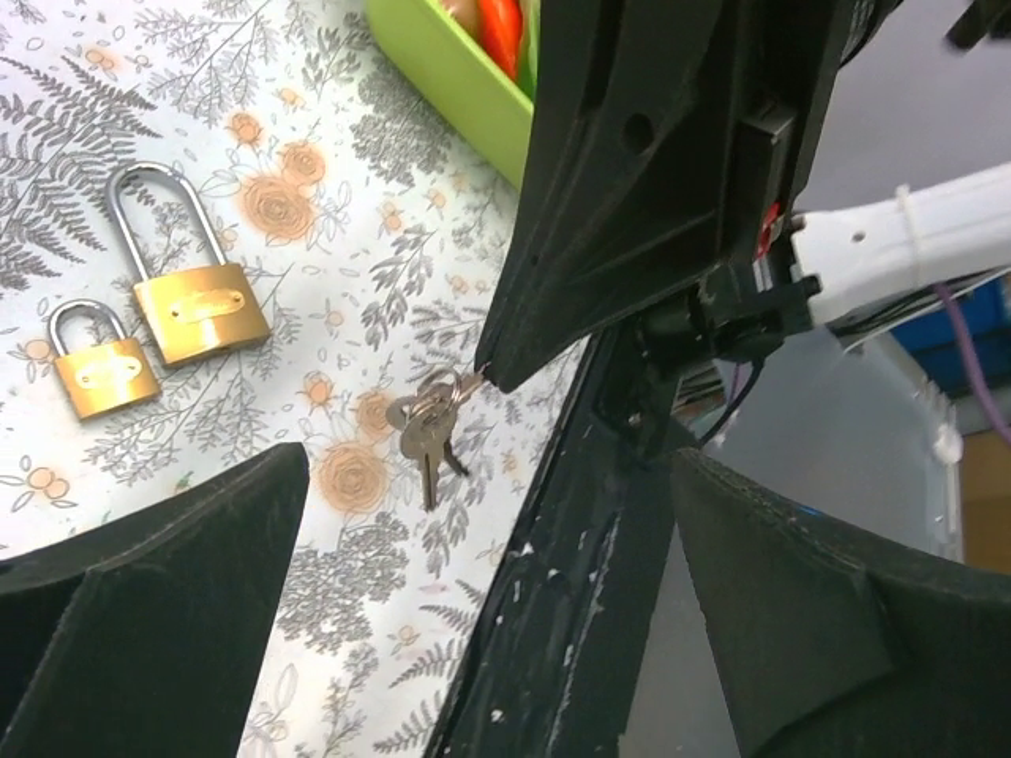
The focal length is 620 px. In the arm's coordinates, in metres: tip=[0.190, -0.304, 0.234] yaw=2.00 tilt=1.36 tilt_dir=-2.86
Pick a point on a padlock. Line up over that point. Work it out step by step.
Padlock: pixel (201, 311)
Where the gripper would land: (258, 567)
Offset right in the picture ≈ -0.053 m
Offset up in the picture ≈ 0.121 m
Picture right, in the arm's axes = (cos(yaw), sin(yaw)) = (cos(2.00), sin(2.00)) = (-0.416, 0.909)
Picture up, in the arm's axes = (-sin(yaw), cos(yaw)) = (-0.909, -0.416)
Move = offset right × picture right + offset up × picture up = -0.053 × (-0.416, 0.909) + 0.121 × (-0.909, -0.416) = (-0.088, -0.099) m
New position = tip + move = (0.190, -0.304) + (-0.088, -0.099) = (0.102, -0.403) m
Distance to move = √((-0.088)² + (-0.099)²) = 0.132 m
Lined up to begin with (within 0.02 m)? 0.132 ≥ 0.02, so no
